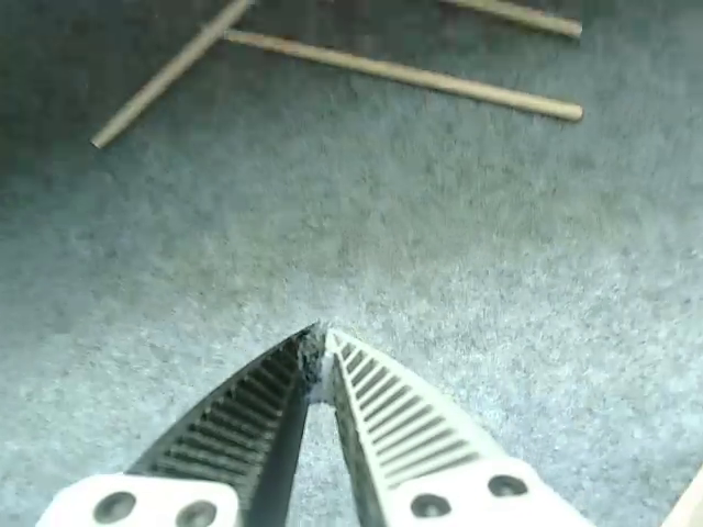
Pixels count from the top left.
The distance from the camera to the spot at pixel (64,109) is 27 centimetres.
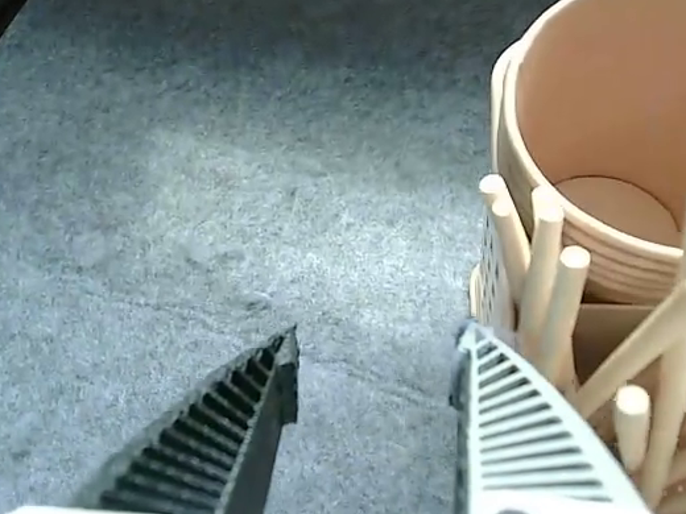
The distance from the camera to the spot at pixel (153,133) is 34 centimetres.
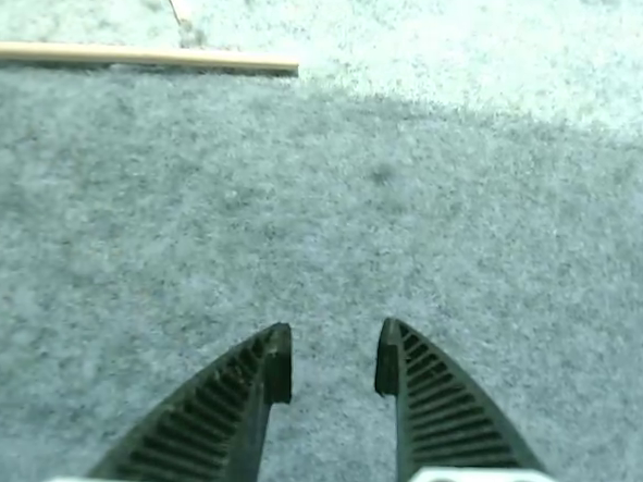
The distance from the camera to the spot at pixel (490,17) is 23 centimetres.
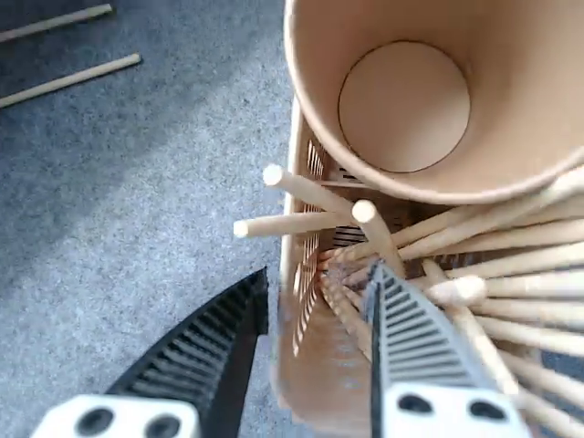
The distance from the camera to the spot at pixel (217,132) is 28 centimetres.
